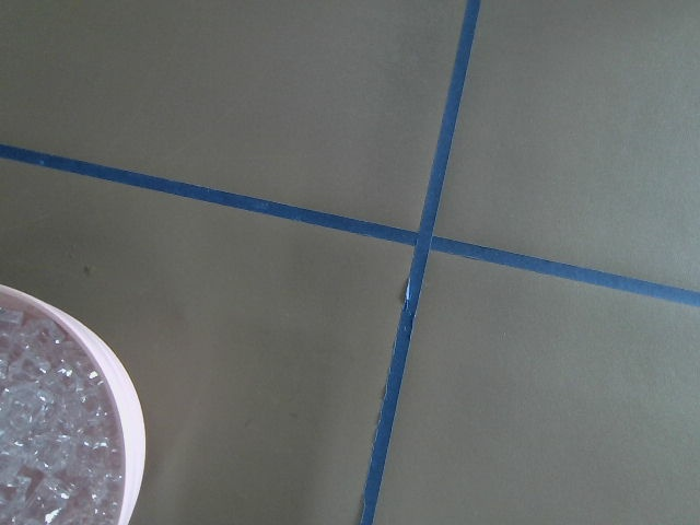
Prompt: Work out how far the surface at (129, 86) is from the camera's viewpoint.
a. 67.4 centimetres
b. 22.0 centimetres
c. 38.5 centimetres
d. 117.9 centimetres
Response: c. 38.5 centimetres

Prompt: Now find how far the surface at (683, 288) is from the surface at (407, 387).
a. 12.1 centimetres
b. 21.0 centimetres
Response: b. 21.0 centimetres

Prompt: How distant is the surface at (643, 306) from the surface at (92, 189)?
a. 40.9 centimetres
b. 66.4 centimetres
Response: a. 40.9 centimetres

